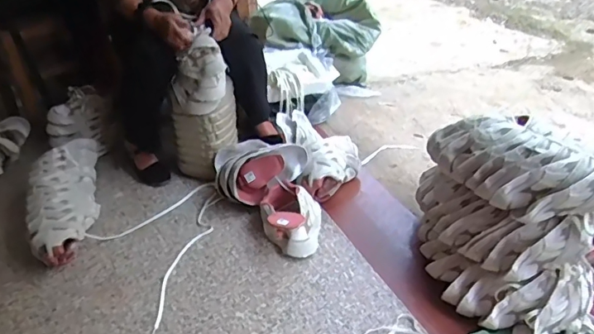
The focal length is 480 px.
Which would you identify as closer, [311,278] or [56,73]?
[311,278]

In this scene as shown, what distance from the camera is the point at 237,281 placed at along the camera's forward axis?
1.183 m

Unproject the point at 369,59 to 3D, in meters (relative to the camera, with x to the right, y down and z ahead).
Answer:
(0.383, -0.574, 2.583)

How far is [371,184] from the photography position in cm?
148.4

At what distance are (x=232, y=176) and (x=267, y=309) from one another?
408mm

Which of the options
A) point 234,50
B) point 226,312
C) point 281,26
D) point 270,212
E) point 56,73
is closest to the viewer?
point 226,312

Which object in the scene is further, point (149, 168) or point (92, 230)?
point (149, 168)

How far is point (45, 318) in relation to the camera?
3.597ft

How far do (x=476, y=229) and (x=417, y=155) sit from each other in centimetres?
67.1

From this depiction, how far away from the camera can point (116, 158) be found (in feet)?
5.513

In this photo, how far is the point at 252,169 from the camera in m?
1.376

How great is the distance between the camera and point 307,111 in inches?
71.46

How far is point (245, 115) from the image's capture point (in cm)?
158.3

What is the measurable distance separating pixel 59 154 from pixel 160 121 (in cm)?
32.8

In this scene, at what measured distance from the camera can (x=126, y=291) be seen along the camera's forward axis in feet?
3.820

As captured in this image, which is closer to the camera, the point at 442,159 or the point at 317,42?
the point at 442,159

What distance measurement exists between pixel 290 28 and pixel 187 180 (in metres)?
0.907

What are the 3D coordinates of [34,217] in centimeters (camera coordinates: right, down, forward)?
(-69.2, 13.4, 122.6)

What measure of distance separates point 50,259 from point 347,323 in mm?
748

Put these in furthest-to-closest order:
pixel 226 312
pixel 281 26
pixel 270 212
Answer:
pixel 281 26, pixel 270 212, pixel 226 312

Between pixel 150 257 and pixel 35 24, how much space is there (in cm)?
100.9

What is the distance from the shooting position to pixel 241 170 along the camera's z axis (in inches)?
53.86

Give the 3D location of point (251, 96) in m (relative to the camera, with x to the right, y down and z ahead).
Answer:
(-0.149, -0.229, 1.549)
